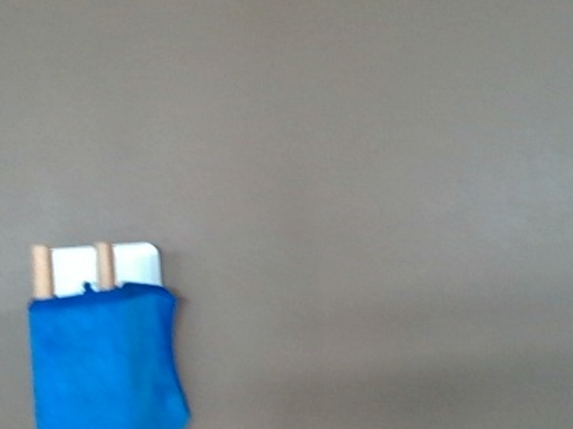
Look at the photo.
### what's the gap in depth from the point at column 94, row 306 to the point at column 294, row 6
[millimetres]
166 millimetres

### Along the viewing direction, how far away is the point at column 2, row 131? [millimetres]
560 millimetres

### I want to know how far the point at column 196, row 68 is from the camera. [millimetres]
584 millimetres

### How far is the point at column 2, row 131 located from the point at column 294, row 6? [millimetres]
304 millimetres

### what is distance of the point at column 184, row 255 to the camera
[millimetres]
565 millimetres

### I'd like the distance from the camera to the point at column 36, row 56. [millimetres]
570 millimetres

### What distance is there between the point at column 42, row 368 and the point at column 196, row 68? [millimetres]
316 millimetres

